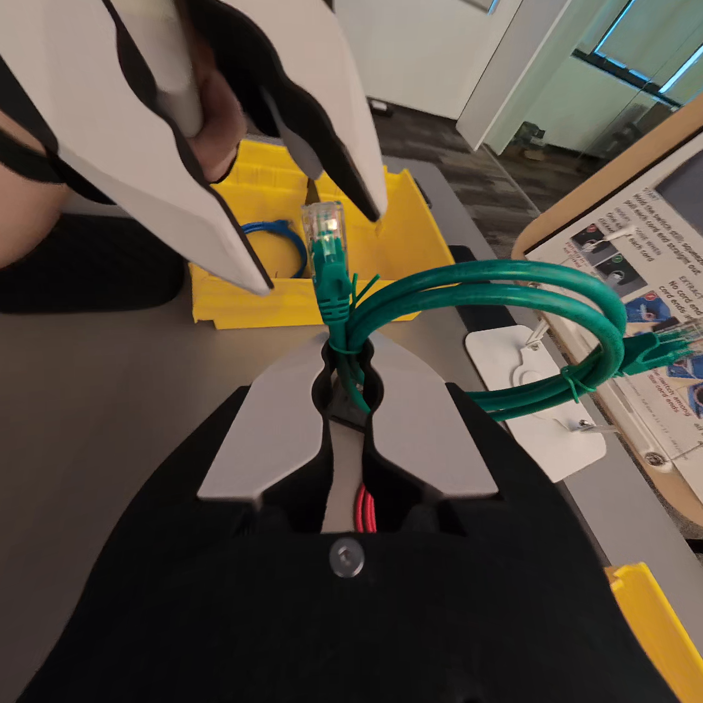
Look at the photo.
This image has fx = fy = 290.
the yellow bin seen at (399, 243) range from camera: 17.8 in
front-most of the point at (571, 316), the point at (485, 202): the point at (571, 316)
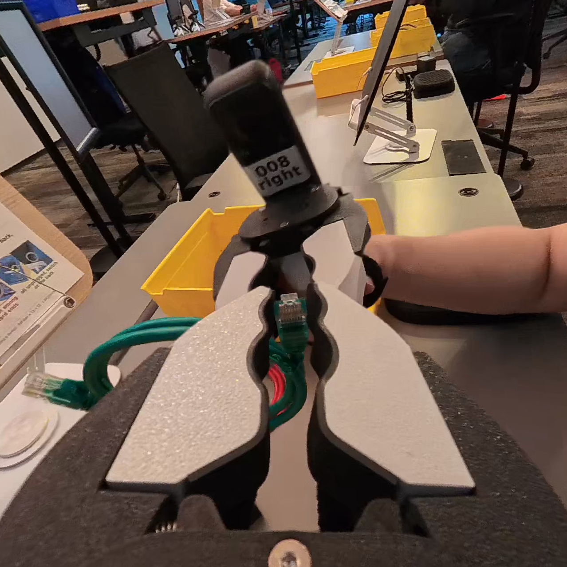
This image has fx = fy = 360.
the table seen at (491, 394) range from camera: 14.2 in
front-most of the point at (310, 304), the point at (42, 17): the point at (310, 304)
